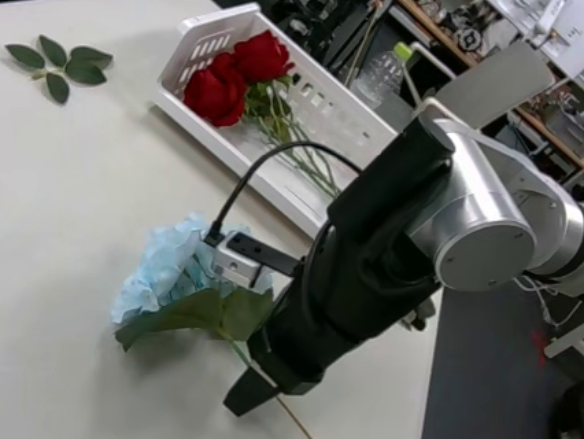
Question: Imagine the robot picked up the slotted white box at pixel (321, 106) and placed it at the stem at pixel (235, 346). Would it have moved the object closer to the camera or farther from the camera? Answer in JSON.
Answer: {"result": "closer"}

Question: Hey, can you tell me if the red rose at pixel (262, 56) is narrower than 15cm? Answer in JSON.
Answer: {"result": true}

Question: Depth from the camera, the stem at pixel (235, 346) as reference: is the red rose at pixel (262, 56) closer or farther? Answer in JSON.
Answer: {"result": "farther"}

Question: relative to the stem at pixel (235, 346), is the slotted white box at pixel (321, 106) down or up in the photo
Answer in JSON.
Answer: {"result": "up"}

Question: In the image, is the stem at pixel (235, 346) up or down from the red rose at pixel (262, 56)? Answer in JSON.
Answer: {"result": "down"}

